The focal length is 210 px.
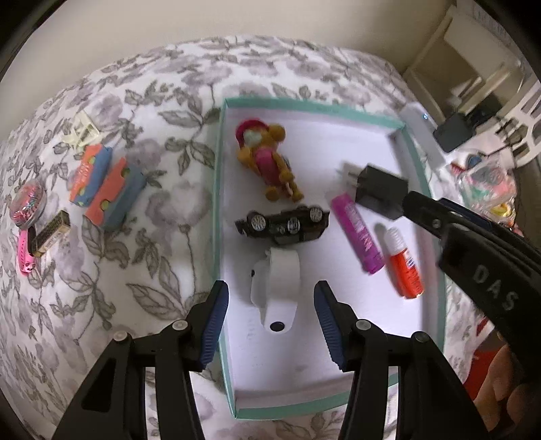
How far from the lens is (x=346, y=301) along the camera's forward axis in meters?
0.173

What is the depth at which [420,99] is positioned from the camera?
0.323 m

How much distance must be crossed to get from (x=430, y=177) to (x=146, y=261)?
1.202 ft

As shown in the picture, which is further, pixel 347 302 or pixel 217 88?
pixel 217 88

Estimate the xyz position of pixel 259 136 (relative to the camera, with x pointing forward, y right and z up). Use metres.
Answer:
(0.157, -0.008, 0.078)

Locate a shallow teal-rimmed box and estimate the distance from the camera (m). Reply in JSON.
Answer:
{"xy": [218, 210], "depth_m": 0.161}

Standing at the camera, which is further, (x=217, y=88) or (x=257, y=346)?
(x=217, y=88)

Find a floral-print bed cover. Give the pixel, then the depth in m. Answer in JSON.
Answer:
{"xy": [142, 176], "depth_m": 0.168}

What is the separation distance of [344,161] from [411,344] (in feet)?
0.627

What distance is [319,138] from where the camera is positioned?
20.8 cm

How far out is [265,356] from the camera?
0.155 meters

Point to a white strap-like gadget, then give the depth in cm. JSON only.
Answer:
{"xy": [276, 288], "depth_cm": 12.4}

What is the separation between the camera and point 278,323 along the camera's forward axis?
126 millimetres

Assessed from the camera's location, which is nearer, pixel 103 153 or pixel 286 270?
pixel 286 270

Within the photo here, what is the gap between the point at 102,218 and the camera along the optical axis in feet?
0.477

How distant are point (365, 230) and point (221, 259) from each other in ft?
0.427

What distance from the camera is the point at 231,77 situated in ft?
0.726

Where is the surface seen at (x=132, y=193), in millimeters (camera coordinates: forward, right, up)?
(163, -129, 37)

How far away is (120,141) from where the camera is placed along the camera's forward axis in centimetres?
18.3

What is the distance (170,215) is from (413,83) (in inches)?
23.64

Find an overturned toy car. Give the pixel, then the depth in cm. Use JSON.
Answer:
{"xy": [284, 223], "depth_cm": 15.0}
